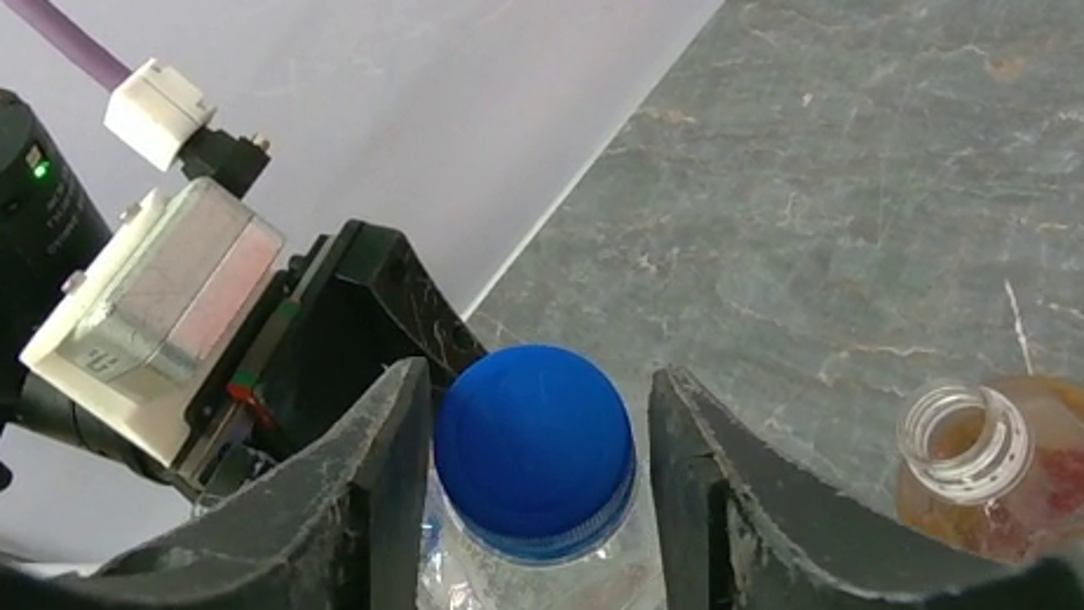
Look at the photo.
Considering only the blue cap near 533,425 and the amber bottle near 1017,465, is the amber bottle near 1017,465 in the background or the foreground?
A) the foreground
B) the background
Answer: B) the background
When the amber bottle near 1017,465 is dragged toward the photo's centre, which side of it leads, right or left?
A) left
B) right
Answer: A) left
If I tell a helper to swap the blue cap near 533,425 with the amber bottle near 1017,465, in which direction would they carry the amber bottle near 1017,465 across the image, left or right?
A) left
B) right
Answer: A) left
